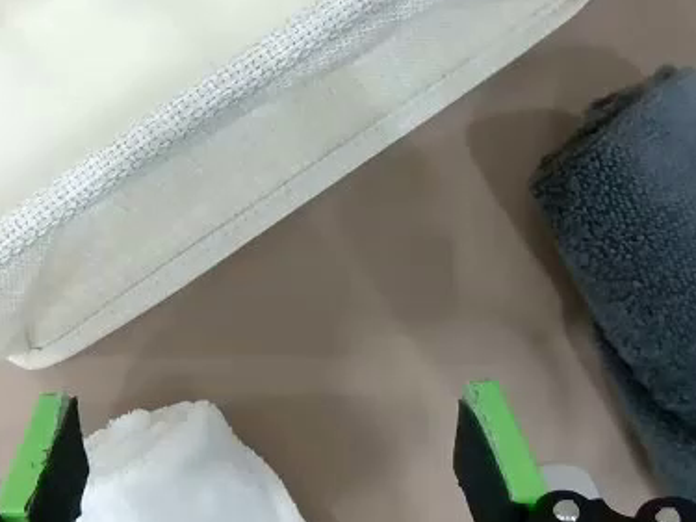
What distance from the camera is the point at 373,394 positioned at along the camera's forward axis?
0.241 metres

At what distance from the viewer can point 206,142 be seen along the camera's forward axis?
132 mm

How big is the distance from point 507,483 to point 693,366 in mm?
100

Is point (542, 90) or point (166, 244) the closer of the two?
point (166, 244)

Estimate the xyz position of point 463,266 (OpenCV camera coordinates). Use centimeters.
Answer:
(4.2, 0.2, 24.3)

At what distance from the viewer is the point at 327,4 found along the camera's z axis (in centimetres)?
11.1

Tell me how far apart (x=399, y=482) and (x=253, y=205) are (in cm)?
11.4

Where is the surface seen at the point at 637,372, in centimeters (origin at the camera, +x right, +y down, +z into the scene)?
(9.1, 3.5, 19.7)

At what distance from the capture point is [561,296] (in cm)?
24.3

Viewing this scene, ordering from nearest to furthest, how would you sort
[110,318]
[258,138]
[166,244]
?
[258,138] → [166,244] → [110,318]

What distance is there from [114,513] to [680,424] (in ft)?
0.545

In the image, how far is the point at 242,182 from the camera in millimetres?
196

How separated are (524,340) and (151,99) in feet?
0.542

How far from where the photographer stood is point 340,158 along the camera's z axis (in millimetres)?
238

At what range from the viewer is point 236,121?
13.1 cm

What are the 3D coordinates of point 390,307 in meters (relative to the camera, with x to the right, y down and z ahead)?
(0.016, 0.017, 0.242)

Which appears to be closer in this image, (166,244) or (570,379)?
(166,244)

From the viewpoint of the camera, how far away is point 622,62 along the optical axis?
0.246 metres

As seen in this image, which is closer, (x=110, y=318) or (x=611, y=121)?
(x=611, y=121)

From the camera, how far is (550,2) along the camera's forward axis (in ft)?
0.775

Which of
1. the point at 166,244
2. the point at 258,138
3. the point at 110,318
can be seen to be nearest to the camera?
the point at 258,138

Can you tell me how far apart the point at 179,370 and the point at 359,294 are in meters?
0.072

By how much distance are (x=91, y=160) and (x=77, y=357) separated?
152mm
